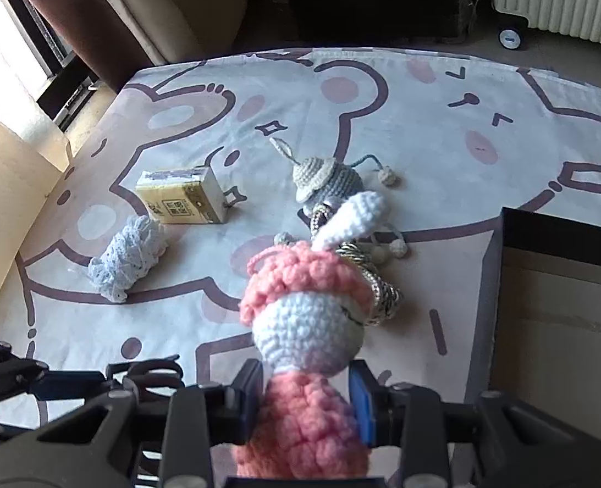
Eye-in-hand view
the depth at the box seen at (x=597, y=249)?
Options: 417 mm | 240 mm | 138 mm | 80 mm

240 mm

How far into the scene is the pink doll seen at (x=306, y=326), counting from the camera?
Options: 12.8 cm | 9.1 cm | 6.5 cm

12.8 cm

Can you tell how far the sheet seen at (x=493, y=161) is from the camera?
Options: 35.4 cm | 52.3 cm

35.4 cm

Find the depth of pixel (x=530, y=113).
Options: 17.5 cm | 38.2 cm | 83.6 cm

38.2 cm

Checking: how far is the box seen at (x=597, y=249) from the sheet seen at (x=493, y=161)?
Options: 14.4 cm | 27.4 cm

14.4 cm

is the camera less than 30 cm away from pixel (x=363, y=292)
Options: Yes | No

Yes

